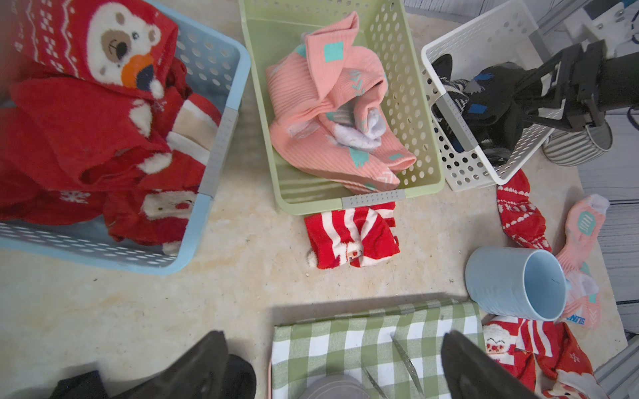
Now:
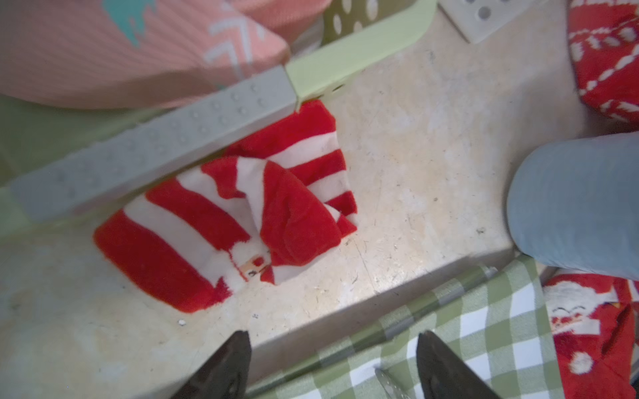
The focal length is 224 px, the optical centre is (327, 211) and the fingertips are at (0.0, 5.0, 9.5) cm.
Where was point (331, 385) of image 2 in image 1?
[370, 334]
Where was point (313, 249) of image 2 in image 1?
[383, 254]
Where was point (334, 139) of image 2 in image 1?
[392, 213]
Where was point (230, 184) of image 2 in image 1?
[361, 216]
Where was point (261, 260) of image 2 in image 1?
[356, 253]
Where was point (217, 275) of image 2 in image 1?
[338, 253]
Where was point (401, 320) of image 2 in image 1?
[409, 308]
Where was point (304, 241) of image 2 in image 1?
[382, 248]
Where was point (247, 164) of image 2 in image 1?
[372, 211]
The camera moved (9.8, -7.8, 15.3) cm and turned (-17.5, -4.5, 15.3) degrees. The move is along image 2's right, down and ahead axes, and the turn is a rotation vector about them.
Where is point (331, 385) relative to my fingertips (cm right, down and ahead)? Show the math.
Match in image 1: (370, 334)
Lens distortion: small
Without the rotation = (370, 334) rotated by (17.5, 4.5, -15.3) degrees = (403, 242)
Shift in y = 242 − 385 = -143 px
Pixels from centre = 242 − 211 = 31 px
Depth = (focal length × move down − pixels from centre × move ahead) / shift = (224 × (-7.8) − 31 × 15.3) / (-143) = (-1747.2 − 474.3) / (-143) = -2221.5 / (-143) = 15.5 cm
Right of the camera ≈ 0.3 cm
Down from the camera ≈ 11.3 cm
From the fingertips = (right, down, depth) − fingertips = (0.3, 11.3, 15.5) − (0.0, 5.0, 9.5) = (0.3, 6.3, 6.0) cm
Between the fingers? no
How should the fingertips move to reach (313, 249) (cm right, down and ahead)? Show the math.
Match in image 1: (383, 254)
Lens distortion: small
Without the rotation = (383, 254) rotated by (17.5, 4.5, -15.3) degrees = (402, 167)
Shift in x = 402 − 313 = 89 px
Pixels from centre = 402 − 327 = 75 px
Depth = (focal length × move right − pixels from centre × move ahead) / shift = (224 × 9.8 − 75 × 15.3) / 89 = (2195.2 − 1147.5) / 89 = 1047.7 / 89 = 11.8 cm
Right of the camera = (x − centre x) × depth / focal length = (313 − 327) × 11.8 / 224 = -0.7 cm
Down from the camera = (y − centre y) × depth / focal length = (249 − 211) × 11.8 / 224 = 2.0 cm
From the fingertips = (right, down, depth) − fingertips = (-0.7, 2.0, 11.8) − (0.0, 5.0, 9.5) = (-0.7, -3.0, 2.3) cm
Between the fingers? no
